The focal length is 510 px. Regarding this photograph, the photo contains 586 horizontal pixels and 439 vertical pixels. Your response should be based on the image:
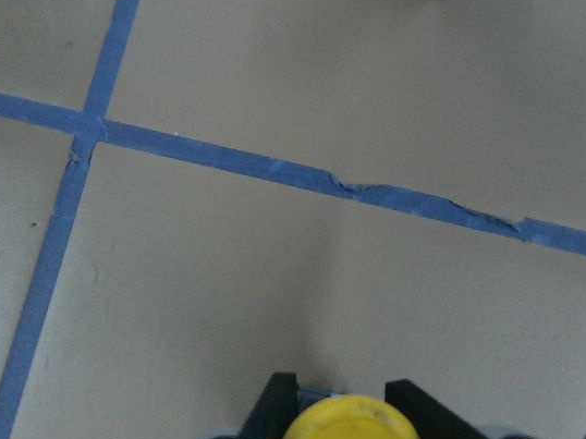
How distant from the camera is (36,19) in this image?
0.728ft

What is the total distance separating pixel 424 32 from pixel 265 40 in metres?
0.07

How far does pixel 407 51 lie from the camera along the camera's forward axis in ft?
0.72

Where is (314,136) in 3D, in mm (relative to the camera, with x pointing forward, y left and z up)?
(215, -9, 35)

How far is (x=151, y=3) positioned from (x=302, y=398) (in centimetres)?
17.9

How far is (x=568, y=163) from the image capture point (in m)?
0.21

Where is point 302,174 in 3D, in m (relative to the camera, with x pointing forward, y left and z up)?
(0.212, -0.004, 0.019)

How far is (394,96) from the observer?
0.22m

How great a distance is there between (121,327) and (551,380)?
0.573 ft

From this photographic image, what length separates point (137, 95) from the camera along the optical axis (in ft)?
0.71

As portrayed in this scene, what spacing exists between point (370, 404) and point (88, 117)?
0.16 m

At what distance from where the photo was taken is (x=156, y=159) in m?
0.21

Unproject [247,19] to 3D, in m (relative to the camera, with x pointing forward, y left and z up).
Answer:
(0.222, 0.020, 0.088)

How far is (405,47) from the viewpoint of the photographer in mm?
220

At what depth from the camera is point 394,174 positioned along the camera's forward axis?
21.2 cm

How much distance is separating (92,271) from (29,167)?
0.170 ft

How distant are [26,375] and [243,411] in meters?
0.09

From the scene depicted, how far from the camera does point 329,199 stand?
21.1cm
